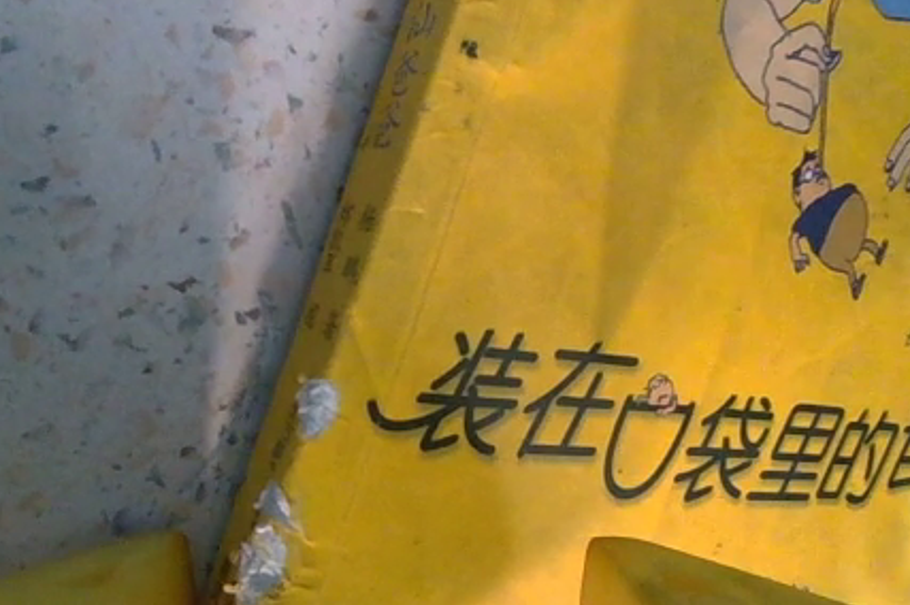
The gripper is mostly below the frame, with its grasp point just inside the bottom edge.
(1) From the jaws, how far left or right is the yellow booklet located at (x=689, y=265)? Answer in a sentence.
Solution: The left/right displacement of the yellow booklet located at (x=689, y=265) relative to the tool tip is 39 millimeters right.
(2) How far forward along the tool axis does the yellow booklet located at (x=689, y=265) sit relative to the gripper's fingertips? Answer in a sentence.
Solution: Projected onto the approach axis, the distance from the fingertips to the yellow booklet located at (x=689, y=265) comes to 29 millimeters.
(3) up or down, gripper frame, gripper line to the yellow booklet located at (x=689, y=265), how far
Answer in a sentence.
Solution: Looking through the wrist camera, the vertical separation between the gripper's forward line and the yellow booklet located at (x=689, y=265) is 25 millimeters up.
